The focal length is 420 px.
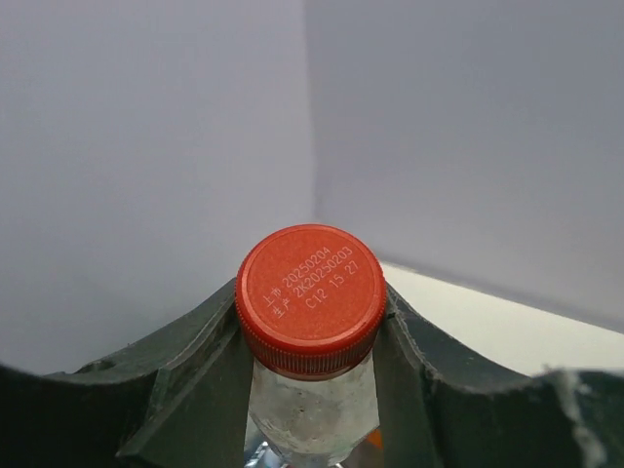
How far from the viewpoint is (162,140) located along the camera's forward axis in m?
0.422

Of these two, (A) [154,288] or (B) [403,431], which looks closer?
(B) [403,431]

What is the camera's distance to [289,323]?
0.104 metres

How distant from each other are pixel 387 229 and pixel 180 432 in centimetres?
74.5

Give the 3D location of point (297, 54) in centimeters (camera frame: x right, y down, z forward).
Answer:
(-2.0, -26.5, 62.5)

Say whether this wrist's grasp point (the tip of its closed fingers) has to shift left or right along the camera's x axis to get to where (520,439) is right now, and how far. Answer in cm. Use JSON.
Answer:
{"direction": "right", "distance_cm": 2.0}

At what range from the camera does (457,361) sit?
0.251 feet

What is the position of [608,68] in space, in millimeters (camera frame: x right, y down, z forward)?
(351, -195, 482)

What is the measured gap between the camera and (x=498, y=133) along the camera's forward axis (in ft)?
1.933

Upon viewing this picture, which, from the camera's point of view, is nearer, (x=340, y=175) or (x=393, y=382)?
(x=393, y=382)

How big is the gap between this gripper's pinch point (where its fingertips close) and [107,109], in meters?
0.295

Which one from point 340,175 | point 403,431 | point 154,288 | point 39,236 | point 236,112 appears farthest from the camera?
point 340,175

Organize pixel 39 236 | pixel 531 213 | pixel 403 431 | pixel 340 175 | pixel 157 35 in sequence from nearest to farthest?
pixel 403 431, pixel 39 236, pixel 157 35, pixel 531 213, pixel 340 175

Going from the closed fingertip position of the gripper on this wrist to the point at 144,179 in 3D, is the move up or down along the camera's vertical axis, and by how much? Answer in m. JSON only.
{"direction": "up", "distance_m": 0.071}

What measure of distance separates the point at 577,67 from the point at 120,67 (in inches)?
19.91

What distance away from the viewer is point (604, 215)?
0.592 meters

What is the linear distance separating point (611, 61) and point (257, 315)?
0.566 m

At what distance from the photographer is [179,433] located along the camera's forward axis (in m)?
0.073

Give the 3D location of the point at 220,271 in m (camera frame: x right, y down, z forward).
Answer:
(-0.124, 0.051, 0.581)

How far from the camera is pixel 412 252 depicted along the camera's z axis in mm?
804

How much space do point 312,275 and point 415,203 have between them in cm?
64.7

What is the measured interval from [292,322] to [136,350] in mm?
35

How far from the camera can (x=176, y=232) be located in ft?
1.561

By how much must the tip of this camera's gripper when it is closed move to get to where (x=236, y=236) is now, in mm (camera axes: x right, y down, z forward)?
(-105, -15, 445)

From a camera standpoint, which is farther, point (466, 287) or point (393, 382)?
point (466, 287)

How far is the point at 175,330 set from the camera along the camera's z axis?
0.318 feet

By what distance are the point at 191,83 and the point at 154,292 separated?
8.87 inches
